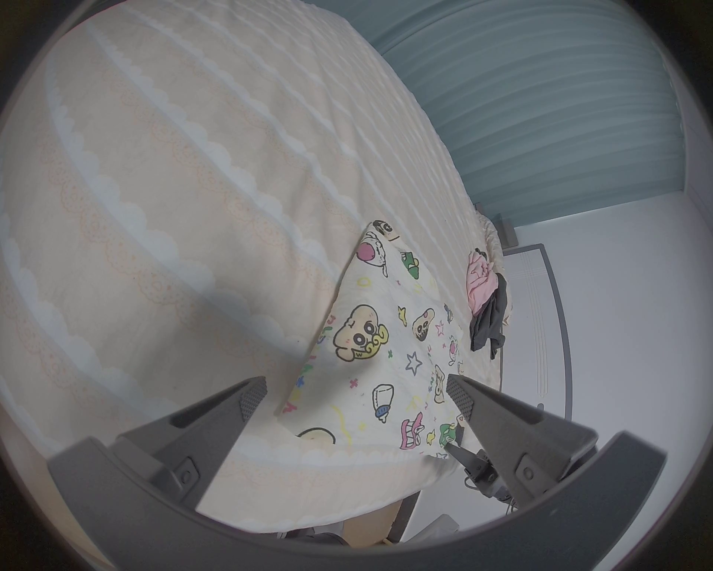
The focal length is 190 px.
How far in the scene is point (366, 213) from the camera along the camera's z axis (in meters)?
0.22

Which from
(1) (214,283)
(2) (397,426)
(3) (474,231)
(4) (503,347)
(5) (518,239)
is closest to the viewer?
(1) (214,283)

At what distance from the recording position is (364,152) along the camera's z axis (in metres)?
0.24

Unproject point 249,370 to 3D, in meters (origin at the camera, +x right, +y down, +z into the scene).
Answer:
(-0.067, 0.054, 0.106)

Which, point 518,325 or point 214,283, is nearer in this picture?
point 214,283

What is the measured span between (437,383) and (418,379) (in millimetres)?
56

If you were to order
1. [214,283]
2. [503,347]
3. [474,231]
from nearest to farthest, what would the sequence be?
[214,283], [474,231], [503,347]

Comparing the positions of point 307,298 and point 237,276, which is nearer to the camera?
point 237,276

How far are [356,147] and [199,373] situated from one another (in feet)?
0.98

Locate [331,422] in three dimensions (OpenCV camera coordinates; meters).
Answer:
(-0.016, 0.091, 0.111)

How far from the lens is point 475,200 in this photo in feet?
4.69

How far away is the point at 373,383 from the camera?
13.6 centimetres

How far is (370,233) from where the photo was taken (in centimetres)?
20.0

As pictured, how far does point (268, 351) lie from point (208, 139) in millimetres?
164

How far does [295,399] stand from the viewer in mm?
115

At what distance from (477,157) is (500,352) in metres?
1.34

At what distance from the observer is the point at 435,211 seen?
1.410ft

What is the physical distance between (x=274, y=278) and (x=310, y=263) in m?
0.04

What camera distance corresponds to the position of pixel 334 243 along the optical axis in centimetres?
17.9

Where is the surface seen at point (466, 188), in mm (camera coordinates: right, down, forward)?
(873, -765, 1294)

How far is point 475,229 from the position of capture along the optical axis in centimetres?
89.5

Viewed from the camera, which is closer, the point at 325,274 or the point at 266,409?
the point at 266,409

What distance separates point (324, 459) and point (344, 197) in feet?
0.83
